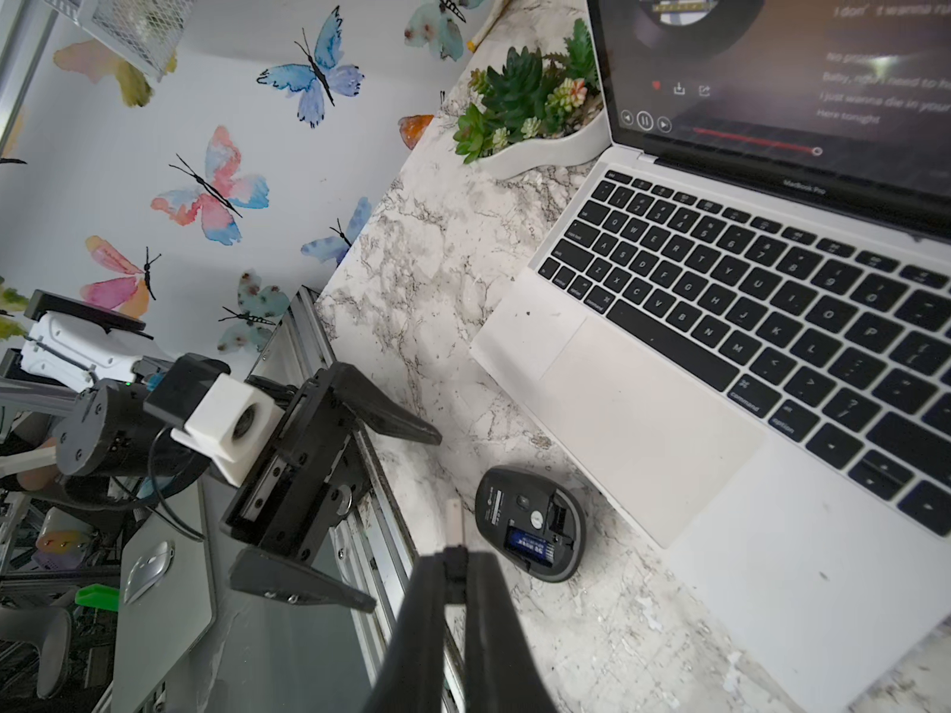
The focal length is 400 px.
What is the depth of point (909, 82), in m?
0.177
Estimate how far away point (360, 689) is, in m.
0.357
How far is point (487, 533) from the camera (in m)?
0.299
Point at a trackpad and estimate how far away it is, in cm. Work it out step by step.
Pixel: (658, 437)
Opposite edges: (590, 473), (684, 372)
Size in pixels = sqrt((684 - 590)^2 + (473 - 372)^2) = 138 px
Actual size ≈ 8.7 cm
Depth = focal length * actual size / size in pixels = 400 * 8.7 / 138 = 25.2 cm
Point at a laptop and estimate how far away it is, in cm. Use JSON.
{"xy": [749, 330], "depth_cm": 24.1}
